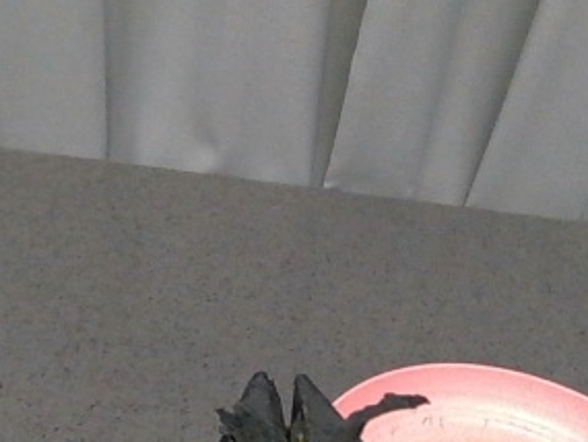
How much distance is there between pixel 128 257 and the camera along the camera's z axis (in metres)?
0.630

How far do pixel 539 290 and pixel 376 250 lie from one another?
12.7cm

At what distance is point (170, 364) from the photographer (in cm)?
52.9

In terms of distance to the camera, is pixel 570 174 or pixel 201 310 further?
pixel 570 174

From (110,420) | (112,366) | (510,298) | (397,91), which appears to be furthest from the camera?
(397,91)

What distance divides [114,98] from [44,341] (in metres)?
0.282

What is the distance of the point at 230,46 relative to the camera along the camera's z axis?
69.3cm

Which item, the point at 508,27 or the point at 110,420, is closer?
the point at 110,420

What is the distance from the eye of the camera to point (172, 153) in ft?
2.485

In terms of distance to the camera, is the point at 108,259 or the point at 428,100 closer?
the point at 108,259

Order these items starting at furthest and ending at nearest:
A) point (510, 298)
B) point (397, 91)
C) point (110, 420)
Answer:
point (397, 91) → point (510, 298) → point (110, 420)

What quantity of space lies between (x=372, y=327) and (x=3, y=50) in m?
0.403

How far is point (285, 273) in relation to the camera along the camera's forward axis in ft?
2.094

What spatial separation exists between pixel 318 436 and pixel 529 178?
678 mm

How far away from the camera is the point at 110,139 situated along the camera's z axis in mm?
759

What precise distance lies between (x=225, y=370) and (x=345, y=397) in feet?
0.304

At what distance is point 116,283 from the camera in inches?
23.57

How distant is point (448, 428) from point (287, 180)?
322mm

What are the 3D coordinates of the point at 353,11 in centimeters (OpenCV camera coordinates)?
(4.6, -16.9, 68.4)

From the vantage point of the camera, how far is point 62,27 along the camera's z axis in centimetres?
69.4

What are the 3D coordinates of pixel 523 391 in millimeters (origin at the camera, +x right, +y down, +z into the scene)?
(136, 103, 511)

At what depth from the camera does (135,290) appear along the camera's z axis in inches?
23.47

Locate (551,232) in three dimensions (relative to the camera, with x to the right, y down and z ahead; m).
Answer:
(0.220, 0.011, 0.742)
